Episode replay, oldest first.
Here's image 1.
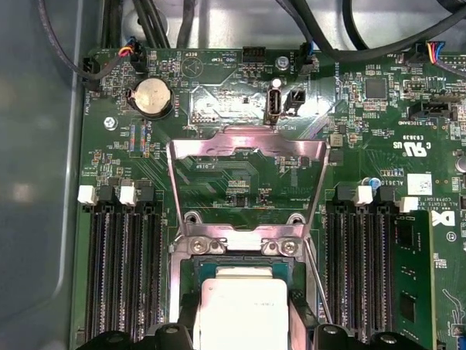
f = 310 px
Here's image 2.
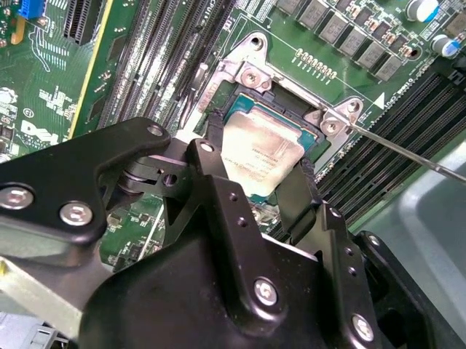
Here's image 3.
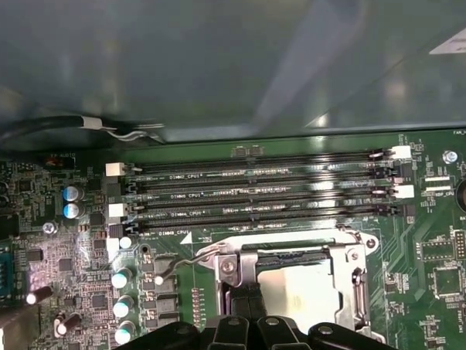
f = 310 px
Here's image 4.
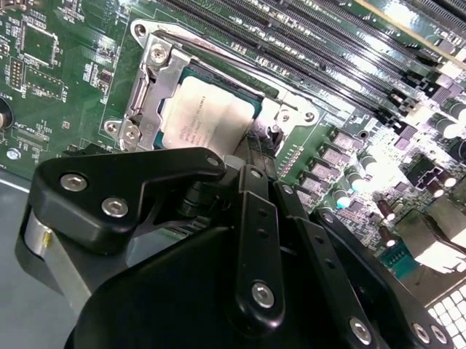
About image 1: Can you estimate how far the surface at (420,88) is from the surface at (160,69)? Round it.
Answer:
6 inches.
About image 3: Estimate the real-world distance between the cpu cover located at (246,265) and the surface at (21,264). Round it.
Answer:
5 inches.
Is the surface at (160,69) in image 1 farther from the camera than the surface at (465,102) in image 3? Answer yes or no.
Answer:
Yes.
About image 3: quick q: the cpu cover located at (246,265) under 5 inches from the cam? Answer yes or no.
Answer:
No.
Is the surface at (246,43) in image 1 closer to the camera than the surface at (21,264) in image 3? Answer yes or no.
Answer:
No.
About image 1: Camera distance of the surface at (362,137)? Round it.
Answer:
7 inches.
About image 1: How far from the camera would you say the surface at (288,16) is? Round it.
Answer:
7 inches.
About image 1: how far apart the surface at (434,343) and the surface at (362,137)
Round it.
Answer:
4 inches.
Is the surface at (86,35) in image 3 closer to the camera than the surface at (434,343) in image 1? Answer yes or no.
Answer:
Yes.
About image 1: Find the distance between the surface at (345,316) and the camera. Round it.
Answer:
6 inches.
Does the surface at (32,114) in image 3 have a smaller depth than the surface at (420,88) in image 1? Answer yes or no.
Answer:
Yes.
